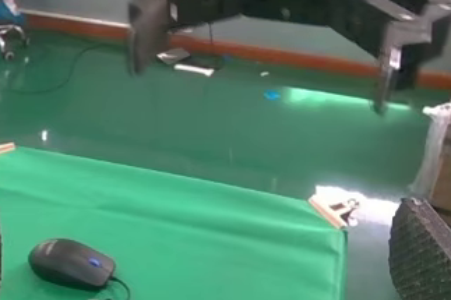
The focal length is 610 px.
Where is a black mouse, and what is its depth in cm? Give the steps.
Position in the image: (71, 261)
Endpoints: (30, 253), (114, 274)
Apparent span = √((114 − 30)² + (274 − 253)²) = 87 px
Physical span ≈ 10.8 cm
Depth = focal length × physical span / apparent span = 610 × 10.8 / 87 = 75.7 cm
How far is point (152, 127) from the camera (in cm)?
266.9
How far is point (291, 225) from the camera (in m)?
0.861
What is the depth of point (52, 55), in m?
3.345
